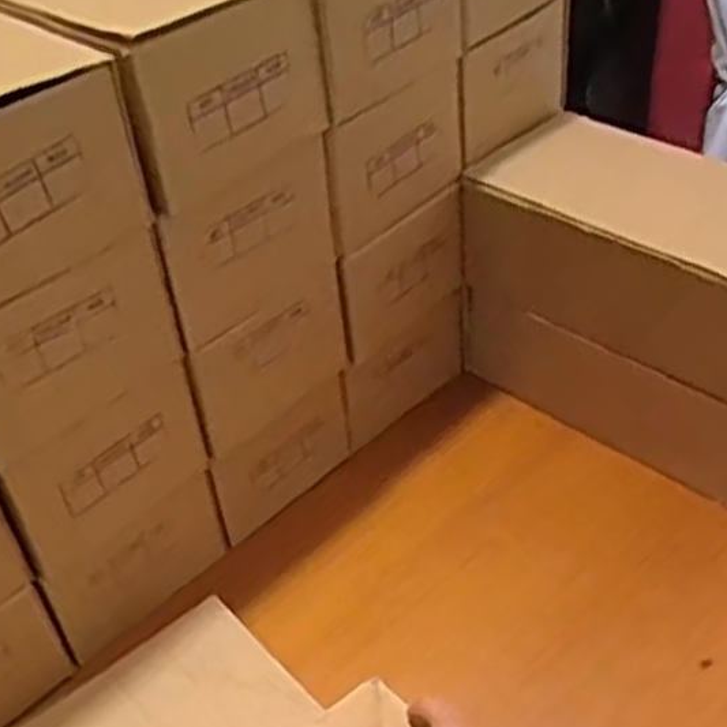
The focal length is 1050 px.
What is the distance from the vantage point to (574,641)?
2.329ft

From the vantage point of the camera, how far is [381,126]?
73.2 centimetres

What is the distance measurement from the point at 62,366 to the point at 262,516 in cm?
25.3

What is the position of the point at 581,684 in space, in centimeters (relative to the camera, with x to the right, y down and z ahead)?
(14.6, 21.5, 68.3)

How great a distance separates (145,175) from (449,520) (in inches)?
13.52

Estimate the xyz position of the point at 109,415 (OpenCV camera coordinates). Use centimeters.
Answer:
(-15.6, 3.3, 65.4)

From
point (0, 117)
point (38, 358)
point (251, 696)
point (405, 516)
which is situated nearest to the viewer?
point (0, 117)

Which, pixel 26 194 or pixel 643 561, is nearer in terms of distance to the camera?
pixel 26 194

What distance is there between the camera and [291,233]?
708 millimetres

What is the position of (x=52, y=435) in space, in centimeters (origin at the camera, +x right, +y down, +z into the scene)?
(-18.4, 4.3, 62.8)

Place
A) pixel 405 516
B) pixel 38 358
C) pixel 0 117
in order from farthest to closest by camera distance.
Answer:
1. pixel 405 516
2. pixel 38 358
3. pixel 0 117

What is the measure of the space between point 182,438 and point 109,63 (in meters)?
0.258

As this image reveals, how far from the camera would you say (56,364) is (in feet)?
1.995

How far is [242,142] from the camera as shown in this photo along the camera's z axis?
2.105 feet

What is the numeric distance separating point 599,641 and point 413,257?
12.72 inches

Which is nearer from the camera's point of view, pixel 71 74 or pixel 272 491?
pixel 71 74

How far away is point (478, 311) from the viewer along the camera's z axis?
2.896 ft

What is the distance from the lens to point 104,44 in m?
0.561

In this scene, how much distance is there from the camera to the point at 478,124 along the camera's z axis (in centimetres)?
81.0

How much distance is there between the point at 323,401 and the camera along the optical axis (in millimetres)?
820

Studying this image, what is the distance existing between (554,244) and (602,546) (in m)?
0.225

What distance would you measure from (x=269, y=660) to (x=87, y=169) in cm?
34.3

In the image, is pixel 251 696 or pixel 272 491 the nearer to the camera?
pixel 251 696
